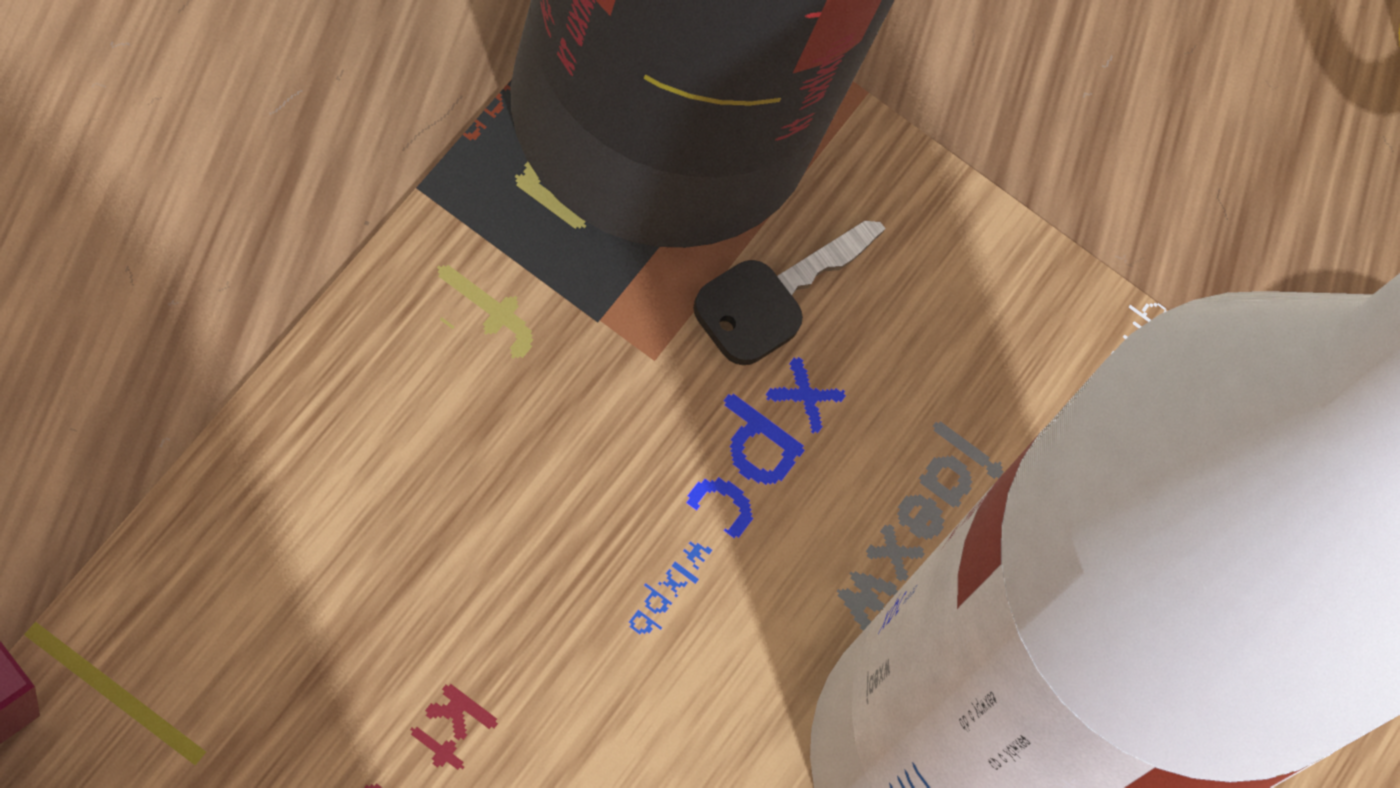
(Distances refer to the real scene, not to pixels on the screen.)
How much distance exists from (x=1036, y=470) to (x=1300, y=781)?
20.3 cm

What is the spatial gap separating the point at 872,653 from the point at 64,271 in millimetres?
207

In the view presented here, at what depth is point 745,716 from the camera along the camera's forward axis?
605 millimetres

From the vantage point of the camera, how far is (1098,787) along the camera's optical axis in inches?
18.85

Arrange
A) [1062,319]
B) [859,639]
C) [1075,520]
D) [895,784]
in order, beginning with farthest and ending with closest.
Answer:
1. [1062,319]
2. [859,639]
3. [895,784]
4. [1075,520]

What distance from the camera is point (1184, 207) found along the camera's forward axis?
2.214 ft

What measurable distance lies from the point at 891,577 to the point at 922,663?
0.355 feet

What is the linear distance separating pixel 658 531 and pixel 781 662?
0.135 feet

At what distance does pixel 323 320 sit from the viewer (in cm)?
62.0

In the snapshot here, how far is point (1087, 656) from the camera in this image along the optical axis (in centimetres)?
44.2

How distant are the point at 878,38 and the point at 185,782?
25.3 centimetres

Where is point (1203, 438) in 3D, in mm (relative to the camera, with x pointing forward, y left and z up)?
(409, -77, -7)

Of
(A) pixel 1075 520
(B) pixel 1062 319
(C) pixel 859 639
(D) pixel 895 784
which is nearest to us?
(A) pixel 1075 520

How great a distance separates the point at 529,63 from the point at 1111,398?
227 mm

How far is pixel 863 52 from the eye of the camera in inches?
22.94

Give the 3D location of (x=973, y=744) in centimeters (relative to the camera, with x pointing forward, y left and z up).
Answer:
(50.2, -5.1, -6.6)

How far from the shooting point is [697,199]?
61.8cm

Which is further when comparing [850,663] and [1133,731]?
[850,663]

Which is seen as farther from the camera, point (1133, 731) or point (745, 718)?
point (745, 718)

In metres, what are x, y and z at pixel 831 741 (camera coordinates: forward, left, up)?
(0.585, -0.029, -0.076)

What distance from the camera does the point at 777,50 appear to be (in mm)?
551

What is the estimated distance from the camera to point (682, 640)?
0.609 metres
